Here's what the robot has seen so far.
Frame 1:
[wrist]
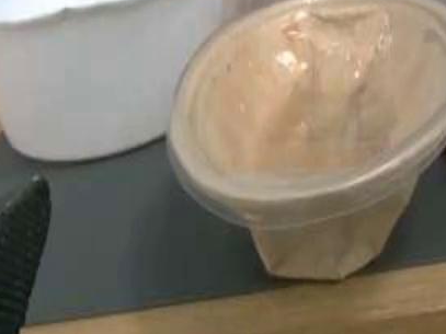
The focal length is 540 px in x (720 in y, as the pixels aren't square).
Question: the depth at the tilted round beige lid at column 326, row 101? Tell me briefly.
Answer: Roughly 31.9 cm.

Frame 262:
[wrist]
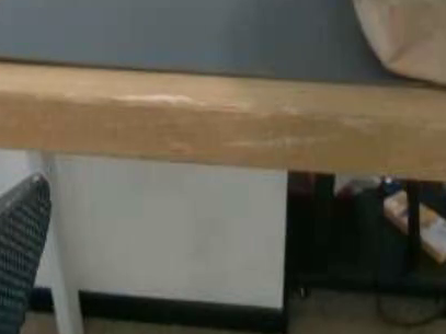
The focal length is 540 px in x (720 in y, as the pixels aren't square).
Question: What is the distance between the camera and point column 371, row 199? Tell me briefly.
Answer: I'd estimate 136.9 cm.

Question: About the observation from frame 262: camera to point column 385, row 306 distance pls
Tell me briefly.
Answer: Close to 121.7 cm.

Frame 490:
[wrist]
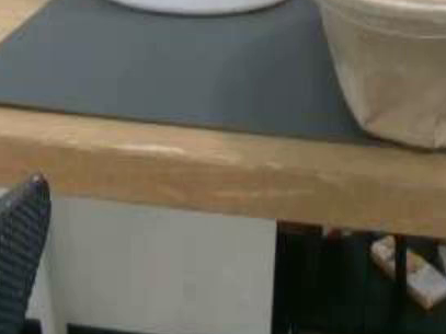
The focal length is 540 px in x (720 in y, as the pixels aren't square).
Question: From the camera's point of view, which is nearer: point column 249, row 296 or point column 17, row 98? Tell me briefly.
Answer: Point column 17, row 98, I think.

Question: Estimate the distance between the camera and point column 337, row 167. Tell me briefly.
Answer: Approximately 24.8 cm.

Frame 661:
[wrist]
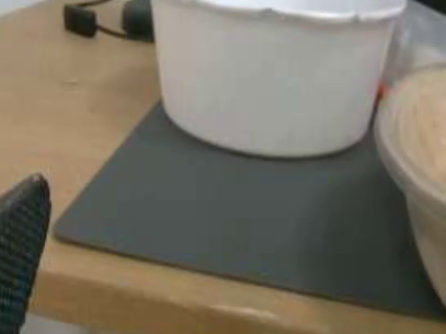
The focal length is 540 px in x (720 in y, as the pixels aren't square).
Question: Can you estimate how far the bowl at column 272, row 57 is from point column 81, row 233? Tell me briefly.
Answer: Somewhere around 16.3 cm.

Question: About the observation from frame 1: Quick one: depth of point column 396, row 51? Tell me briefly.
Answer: The depth is 31.5 cm.

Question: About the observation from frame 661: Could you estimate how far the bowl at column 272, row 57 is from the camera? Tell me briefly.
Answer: Roughly 38.5 cm from the viewpoint.

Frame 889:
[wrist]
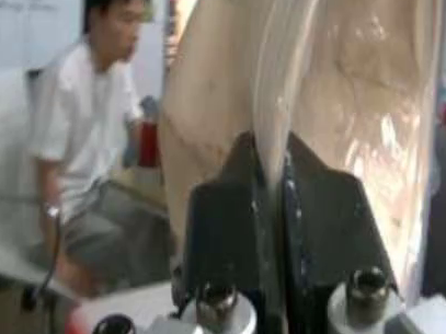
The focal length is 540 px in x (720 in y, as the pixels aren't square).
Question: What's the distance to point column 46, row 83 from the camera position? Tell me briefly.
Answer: 173.4 cm, roughly.

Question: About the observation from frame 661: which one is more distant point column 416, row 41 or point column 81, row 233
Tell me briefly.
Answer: Point column 416, row 41 is further.

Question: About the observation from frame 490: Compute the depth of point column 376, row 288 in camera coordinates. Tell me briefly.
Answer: 127.6 cm or so.

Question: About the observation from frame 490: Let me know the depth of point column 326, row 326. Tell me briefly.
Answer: Close to 120.8 cm.

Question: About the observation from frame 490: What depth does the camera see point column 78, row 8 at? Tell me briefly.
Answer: 40.8 cm.

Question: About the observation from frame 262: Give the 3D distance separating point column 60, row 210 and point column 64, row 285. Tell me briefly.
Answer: Around 11.4 cm, point to point.

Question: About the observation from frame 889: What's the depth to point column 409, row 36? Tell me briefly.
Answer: Maybe 19.7 cm.

